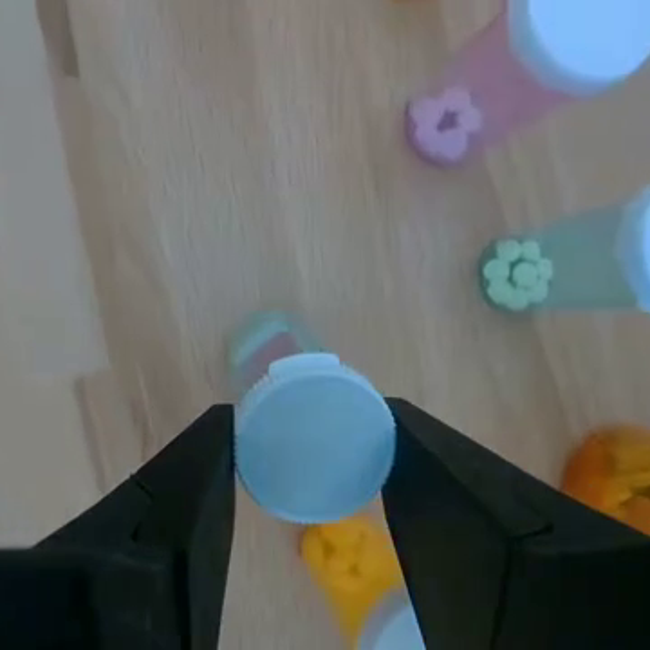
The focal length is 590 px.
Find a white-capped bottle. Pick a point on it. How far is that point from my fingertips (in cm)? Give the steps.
Where the fingertips would meet: at (301, 429), depth ≈ 10.9 cm
White-capped bottle: at (313, 439), depth ≈ 8.9 cm
Ahead = object depth - fingertip depth = 8.9 - 10.9 = -2.0 cm
Right of the fingertips ≈ 0.0 cm
Down from the fingertips ≈ -0.2 cm
Straight-line distance = √(ahead² + right² + down²) = √((-2.0)² + 0.0² + (-0.2)²) = 2.0 cm
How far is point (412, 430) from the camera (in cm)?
9.1
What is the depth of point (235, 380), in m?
0.151
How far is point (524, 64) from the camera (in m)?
0.111
